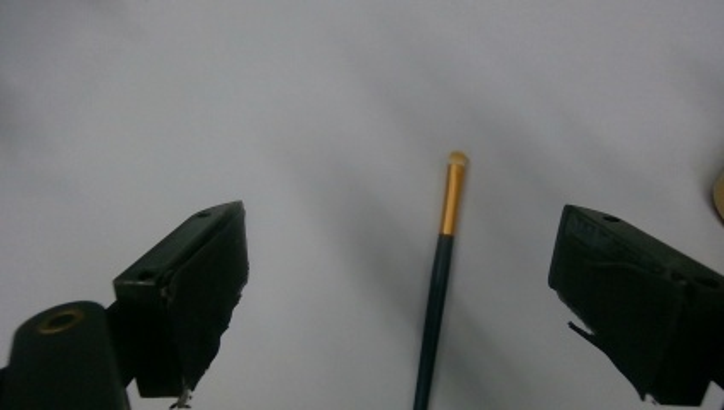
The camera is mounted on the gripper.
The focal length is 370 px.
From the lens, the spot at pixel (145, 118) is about 0.215 metres away.
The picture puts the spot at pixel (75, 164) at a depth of 0.212 metres.
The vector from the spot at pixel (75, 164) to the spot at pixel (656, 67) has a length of 0.322 metres.
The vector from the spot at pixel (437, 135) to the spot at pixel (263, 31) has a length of 0.122 metres.
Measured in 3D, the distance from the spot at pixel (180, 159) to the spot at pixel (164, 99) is 0.041 metres.
